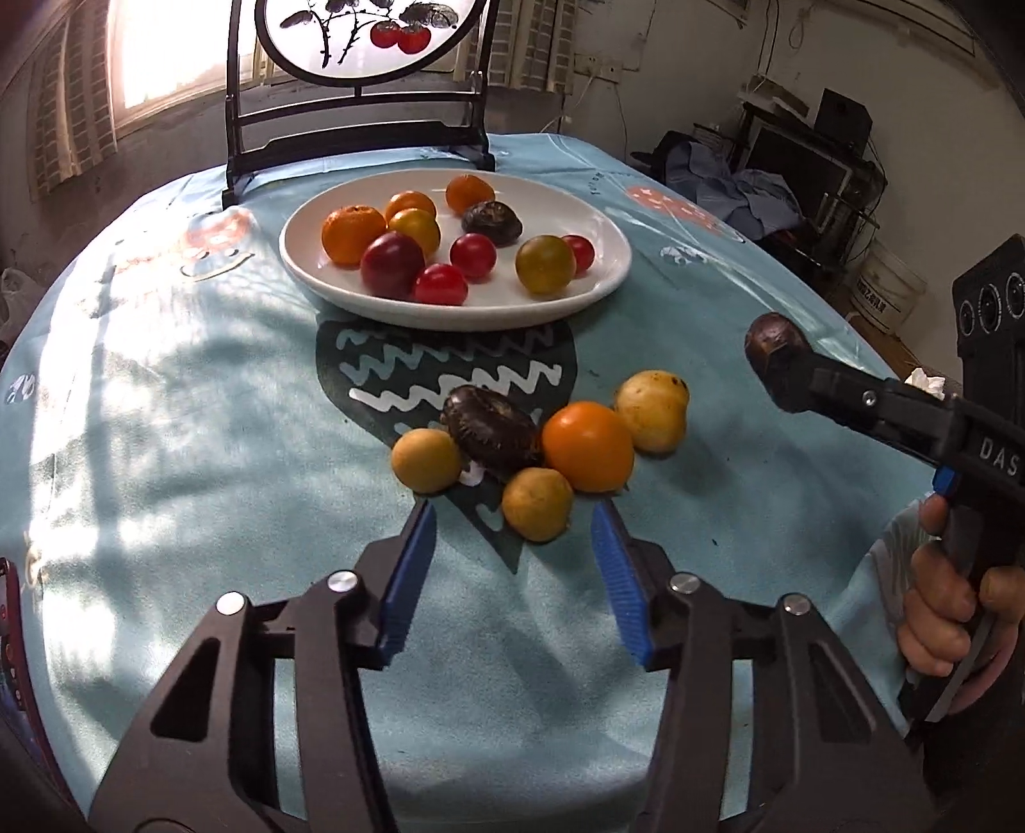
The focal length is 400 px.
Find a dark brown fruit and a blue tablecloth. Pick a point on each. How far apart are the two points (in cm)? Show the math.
Dark brown fruit: at (491, 427), depth ≈ 14.8 cm
Blue tablecloth: at (193, 417), depth ≈ 15.4 cm
Gap in the image plane ≈ 15.7 cm
Depth gap = 15.4 - 14.8 = 0.6 cm
Distance = √(gap in the image plane² + depth gap²) = √(15.7² + 0.6²) = 15.7 cm
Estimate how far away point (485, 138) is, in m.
0.451
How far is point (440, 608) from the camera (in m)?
0.123
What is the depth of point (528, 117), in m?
0.994
